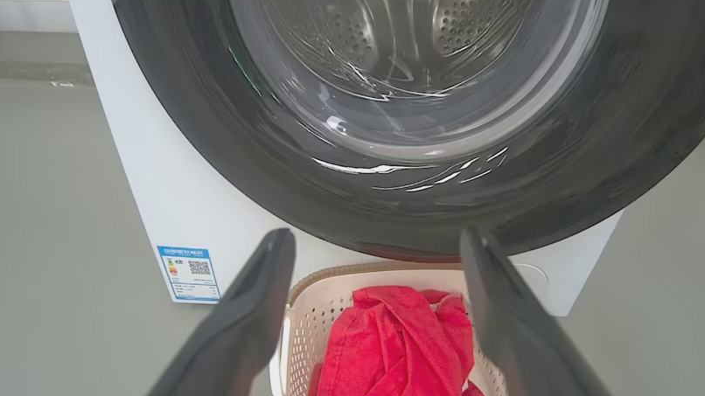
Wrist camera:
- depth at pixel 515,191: 443 millimeters.
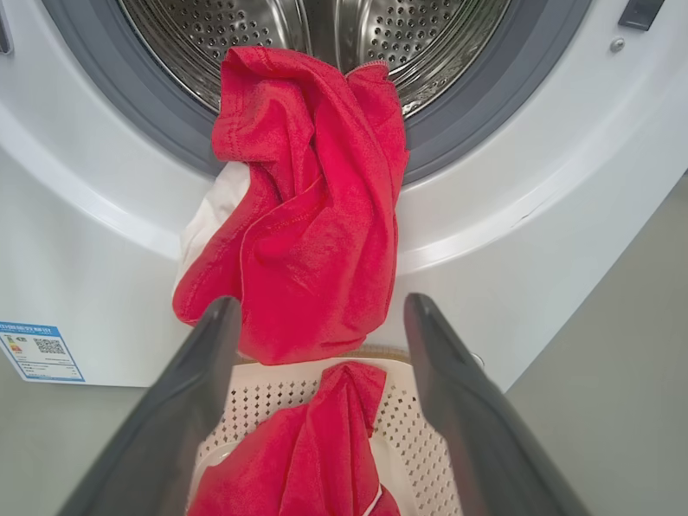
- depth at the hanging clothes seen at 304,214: 283 millimeters.
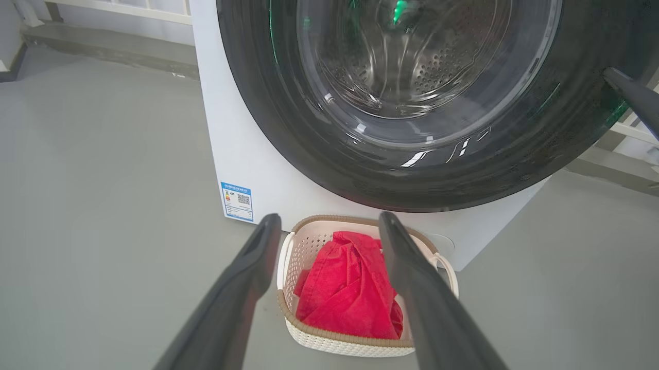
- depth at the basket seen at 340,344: 390 millimeters.
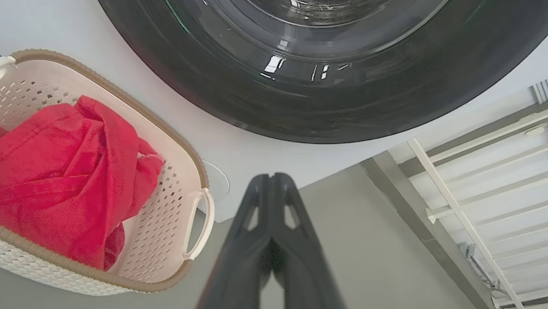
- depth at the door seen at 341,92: 439 millimeters.
